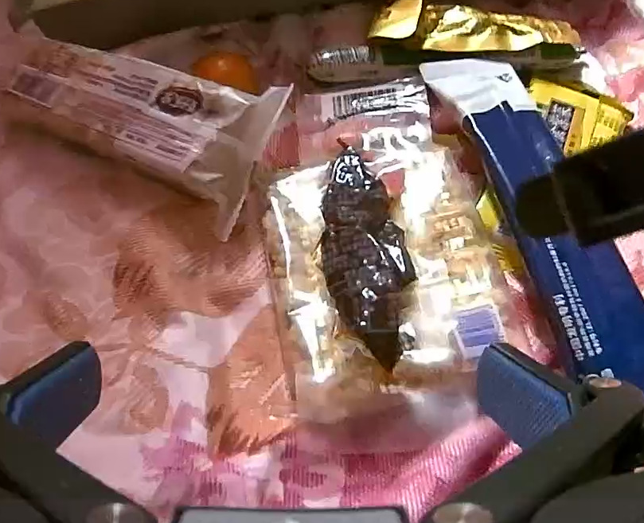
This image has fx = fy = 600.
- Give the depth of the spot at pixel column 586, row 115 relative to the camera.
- 0.246 metres
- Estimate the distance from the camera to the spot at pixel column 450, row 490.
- 0.163 metres
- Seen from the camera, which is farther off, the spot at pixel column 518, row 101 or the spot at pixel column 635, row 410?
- the spot at pixel column 518, row 101
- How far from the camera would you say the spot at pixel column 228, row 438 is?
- 0.177 metres
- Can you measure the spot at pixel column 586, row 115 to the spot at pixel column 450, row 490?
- 0.177 metres
